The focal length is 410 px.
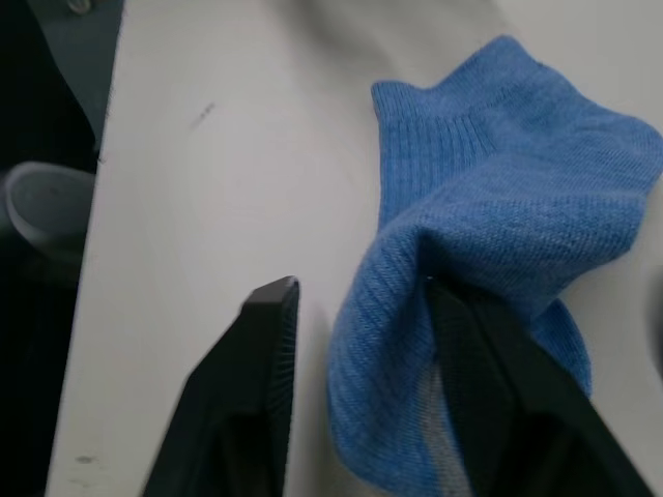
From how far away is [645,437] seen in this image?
105mm

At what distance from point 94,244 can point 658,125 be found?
0.709 ft

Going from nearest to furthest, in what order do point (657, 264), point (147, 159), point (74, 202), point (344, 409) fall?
point (344, 409), point (657, 264), point (147, 159), point (74, 202)

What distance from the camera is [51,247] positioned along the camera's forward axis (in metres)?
0.267

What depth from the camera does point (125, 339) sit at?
127 millimetres

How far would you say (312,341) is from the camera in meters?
0.118

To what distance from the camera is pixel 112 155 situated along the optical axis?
0.162 meters

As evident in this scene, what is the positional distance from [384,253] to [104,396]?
96mm

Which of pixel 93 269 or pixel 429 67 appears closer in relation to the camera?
pixel 93 269

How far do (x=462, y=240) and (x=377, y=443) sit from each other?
49 millimetres

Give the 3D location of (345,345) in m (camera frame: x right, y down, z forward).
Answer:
(0.003, 0.021, 0.090)

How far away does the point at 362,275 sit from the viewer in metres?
0.089

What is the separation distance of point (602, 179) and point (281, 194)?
102mm

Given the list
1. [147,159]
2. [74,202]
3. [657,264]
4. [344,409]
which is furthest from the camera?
[74,202]

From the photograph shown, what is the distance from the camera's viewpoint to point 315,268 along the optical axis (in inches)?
5.15

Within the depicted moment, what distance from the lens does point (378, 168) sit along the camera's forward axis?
0.150 metres

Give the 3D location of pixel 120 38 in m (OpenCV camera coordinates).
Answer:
(-0.103, -0.104, 0.196)

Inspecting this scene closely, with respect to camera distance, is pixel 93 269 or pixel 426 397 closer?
pixel 426 397

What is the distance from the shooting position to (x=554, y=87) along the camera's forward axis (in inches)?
5.85

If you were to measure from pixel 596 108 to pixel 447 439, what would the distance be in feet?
0.422

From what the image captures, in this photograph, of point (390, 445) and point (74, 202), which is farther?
point (74, 202)

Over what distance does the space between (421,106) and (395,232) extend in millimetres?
92

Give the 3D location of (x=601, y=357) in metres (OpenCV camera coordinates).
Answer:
(0.077, 0.031, 0.114)
